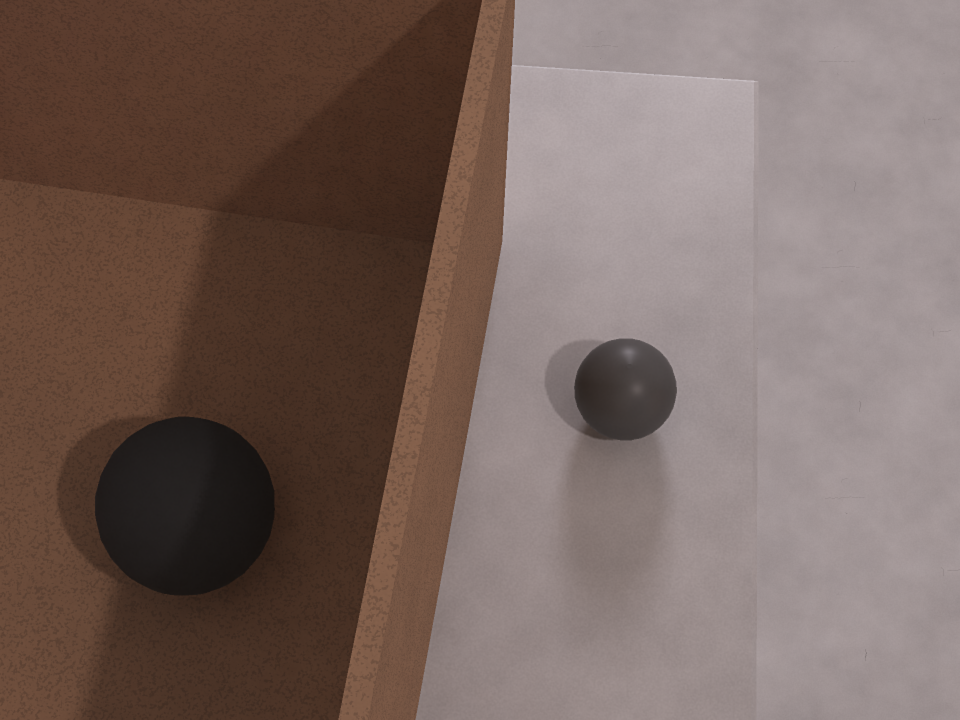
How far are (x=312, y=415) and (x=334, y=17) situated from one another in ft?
0.481

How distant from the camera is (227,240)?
69.9 cm

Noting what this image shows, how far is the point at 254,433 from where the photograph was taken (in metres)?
0.665

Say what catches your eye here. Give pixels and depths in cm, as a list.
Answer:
- ball (625,389): 64.2 cm

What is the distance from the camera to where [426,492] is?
1.719ft

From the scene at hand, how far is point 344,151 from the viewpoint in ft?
2.150

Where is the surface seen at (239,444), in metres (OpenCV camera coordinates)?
(-0.076, 0.027, 0.614)

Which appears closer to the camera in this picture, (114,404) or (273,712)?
(273,712)

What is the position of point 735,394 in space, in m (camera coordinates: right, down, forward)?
(0.089, 0.012, 0.678)

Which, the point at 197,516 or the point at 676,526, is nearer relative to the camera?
the point at 197,516

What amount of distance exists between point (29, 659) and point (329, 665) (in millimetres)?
96

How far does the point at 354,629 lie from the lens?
0.635 metres

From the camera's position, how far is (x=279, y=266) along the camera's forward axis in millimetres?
695

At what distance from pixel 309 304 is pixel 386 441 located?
2.35 inches

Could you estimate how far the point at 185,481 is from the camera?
1.956ft

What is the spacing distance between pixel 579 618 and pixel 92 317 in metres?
0.200

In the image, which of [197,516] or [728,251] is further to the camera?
[728,251]

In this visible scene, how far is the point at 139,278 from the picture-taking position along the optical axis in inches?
27.24
